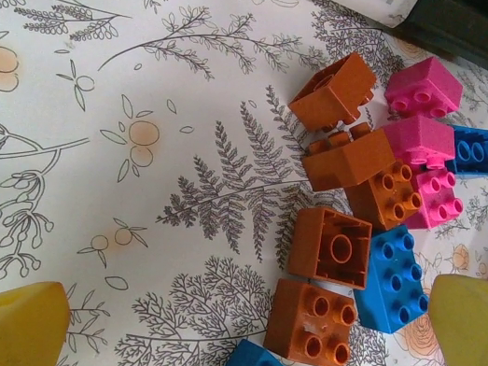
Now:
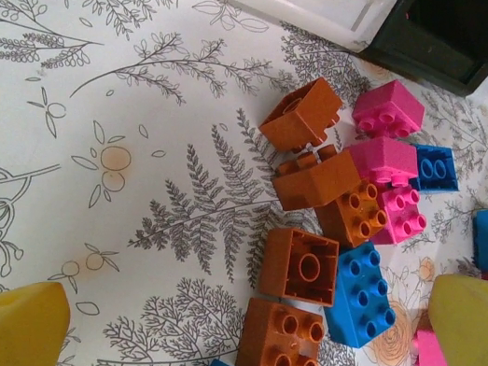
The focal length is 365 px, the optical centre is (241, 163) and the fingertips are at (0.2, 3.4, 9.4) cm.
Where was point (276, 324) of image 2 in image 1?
[306, 305]
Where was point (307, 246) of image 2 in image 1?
[338, 227]
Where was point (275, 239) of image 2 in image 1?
[305, 219]
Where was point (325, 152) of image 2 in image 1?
[358, 131]
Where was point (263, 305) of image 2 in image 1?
[293, 286]
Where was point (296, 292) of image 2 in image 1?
[327, 273]
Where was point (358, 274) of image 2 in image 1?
[391, 257]
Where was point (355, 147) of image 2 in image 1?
[389, 127]
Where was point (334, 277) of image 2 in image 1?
[366, 260]
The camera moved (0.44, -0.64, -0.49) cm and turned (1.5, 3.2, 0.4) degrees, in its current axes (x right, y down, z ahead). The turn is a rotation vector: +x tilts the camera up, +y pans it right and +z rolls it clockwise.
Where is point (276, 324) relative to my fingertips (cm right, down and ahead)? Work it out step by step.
In image 1: (306, 305)
Lens distortion: small
Without the rotation = (306, 305) rotated by (-1.5, -3.2, -0.4) degrees = (287, 314)
Shift in x = 287 - 276 = 11 px
Pixels from centre = 287 - 241 = 46 px
Depth = (focal length * move right - pixels from centre * move ahead) / shift = (365 * 0.44 - 46 * (-0.49)) / 11 = (160.6 - (-22.54)) / 11 = 183.14 / 11 = 16.6 cm
Right of the camera = (x - centre x) * depth / focal length = (276 - 241) * 16.6 / 365 = 1.6 cm
Down from the camera = (y - centre y) * depth / focal length = (324 - 163) * 16.6 / 365 = 7.3 cm
Offset = (right, down, depth) - fingertips = (1.6, 7.3, 16.6) - (0.2, 3.4, 9.4) = (1.4, 3.9, 7.2) cm
Between the fingers? no
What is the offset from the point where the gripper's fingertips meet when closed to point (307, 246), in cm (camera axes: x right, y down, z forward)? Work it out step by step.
In image 1: (338, 227)
Lens distortion: small
Without the rotation = (338, 227) rotated by (-1.5, -3.2, -0.4) degrees = (317, 235)
Shift in y = 235 - 246 = -11 px
Pixels from centre = 235 - 163 = 72 px
Depth = (focal length * move down - pixels from centre * move ahead) / shift = (365 * (-0.64) - 72 * (-0.49)) / (-11) = (-233.6 - (-35.28)) / (-11) = -198.32 / (-11) = 18.0 cm
Right of the camera = (x - centre x) * depth / focal length = (307 - 241) * 18.0 / 365 = 3.3 cm
Down from the camera = (y - centre y) * depth / focal length = (246 - 163) * 18.0 / 365 = 4.1 cm
Offset = (right, down, depth) - fingertips = (3.3, 4.1, 18.0) - (0.2, 3.4, 9.4) = (3.1, 0.7, 8.6) cm
Between the fingers? no
